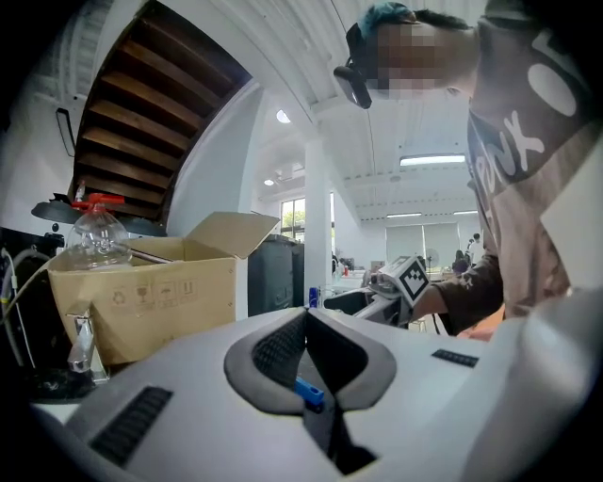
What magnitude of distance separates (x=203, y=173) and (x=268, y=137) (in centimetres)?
193.0

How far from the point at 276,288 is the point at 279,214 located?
391.3cm

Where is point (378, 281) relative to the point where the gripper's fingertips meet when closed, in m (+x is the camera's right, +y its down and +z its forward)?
(0.151, 0.034, 0.166)

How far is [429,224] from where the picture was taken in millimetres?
4531

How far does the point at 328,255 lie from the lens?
4.843 feet

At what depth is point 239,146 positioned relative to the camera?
0.883 metres

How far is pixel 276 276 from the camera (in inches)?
43.99

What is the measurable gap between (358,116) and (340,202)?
14.343ft

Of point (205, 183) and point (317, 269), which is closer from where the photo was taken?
point (205, 183)

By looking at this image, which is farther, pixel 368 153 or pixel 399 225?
pixel 399 225

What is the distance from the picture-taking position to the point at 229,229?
65.0 cm

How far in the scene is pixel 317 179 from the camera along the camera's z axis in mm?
1560

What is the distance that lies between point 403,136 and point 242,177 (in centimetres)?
241.7

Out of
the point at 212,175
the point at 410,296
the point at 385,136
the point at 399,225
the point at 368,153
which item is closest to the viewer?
the point at 410,296

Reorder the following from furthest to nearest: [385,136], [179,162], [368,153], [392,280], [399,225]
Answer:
[399,225], [368,153], [385,136], [179,162], [392,280]

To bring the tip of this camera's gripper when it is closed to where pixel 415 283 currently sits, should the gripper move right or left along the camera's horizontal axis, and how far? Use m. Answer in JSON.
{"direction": "right", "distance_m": 0.193}

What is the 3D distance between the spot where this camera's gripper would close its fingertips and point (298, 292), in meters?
1.501

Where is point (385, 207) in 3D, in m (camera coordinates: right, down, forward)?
(2.847, -1.123, 4.455)

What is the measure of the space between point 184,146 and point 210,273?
167.8cm

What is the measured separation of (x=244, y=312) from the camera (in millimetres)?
754

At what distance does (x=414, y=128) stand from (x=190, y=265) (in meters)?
2.789

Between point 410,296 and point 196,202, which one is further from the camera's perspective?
point 196,202

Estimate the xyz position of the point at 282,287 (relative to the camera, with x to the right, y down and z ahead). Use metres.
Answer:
(-0.178, 0.403, 1.158)

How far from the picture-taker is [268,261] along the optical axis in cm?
105.5

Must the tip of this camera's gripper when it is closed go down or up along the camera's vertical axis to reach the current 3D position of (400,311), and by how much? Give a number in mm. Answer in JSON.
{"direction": "down", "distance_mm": 70}

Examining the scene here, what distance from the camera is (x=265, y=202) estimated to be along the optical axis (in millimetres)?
4791

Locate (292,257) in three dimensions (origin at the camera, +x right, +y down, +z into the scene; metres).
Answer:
(-0.121, 0.198, 1.585)
